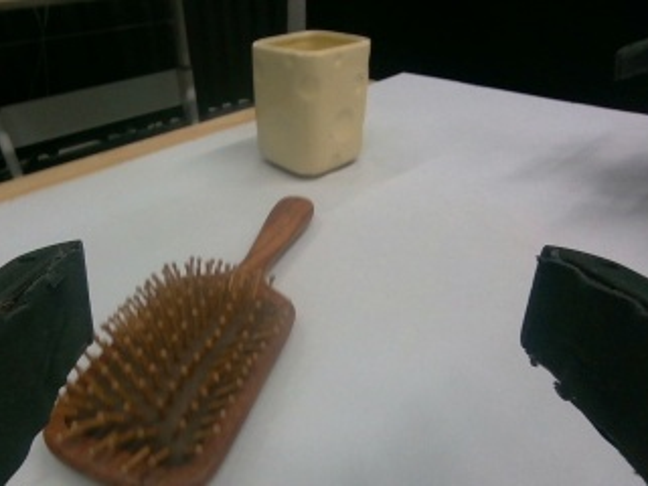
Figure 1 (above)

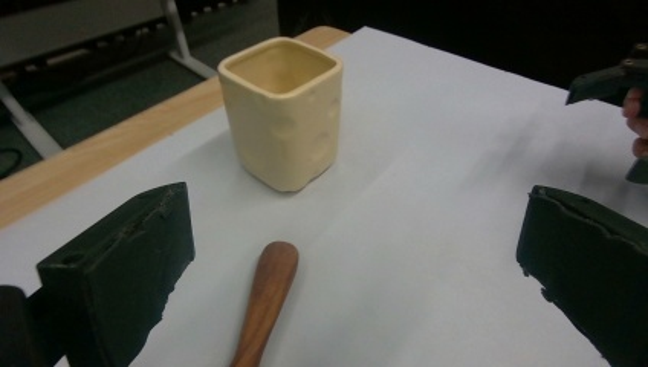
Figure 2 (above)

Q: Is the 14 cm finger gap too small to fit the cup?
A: no
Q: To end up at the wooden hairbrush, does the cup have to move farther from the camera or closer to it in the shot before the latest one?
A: closer
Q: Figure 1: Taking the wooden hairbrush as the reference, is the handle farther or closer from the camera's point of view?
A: farther
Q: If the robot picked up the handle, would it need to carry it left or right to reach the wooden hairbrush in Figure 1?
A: left
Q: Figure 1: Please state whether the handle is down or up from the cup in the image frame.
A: down
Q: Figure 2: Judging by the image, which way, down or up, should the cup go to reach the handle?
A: down
